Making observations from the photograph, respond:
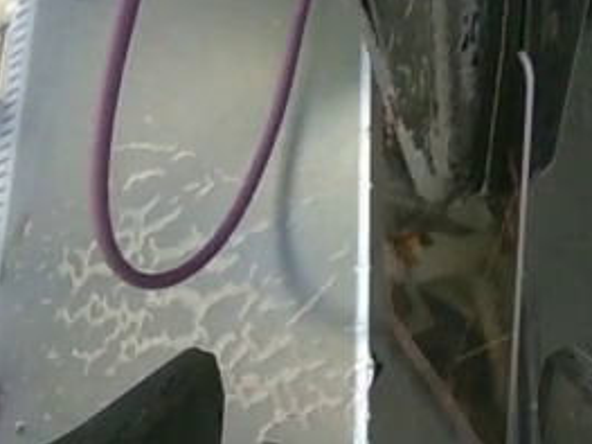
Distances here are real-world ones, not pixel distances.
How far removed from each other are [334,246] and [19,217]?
31.0cm

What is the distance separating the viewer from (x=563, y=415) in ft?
0.406

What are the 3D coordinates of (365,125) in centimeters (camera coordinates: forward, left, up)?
(42.7, -3.2, 4.2)

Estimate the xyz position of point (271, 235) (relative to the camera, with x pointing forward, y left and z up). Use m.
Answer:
(0.458, 0.010, -0.006)

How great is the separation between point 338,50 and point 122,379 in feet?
0.681

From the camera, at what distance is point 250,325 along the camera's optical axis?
1.485ft

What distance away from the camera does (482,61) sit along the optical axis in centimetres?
11.3

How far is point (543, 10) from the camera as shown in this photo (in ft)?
0.366

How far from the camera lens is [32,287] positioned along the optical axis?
2.044ft

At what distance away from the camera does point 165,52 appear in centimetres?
57.6

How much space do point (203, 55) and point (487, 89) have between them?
0.442 m

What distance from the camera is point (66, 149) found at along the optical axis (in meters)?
0.634

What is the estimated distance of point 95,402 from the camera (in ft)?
1.761

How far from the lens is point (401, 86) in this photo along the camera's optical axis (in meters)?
0.128

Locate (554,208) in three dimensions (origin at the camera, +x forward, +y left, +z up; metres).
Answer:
(0.345, -0.094, 0.005)

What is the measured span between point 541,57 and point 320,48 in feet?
1.171

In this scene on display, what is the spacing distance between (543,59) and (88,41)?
569mm

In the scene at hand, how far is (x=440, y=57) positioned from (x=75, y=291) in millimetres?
493
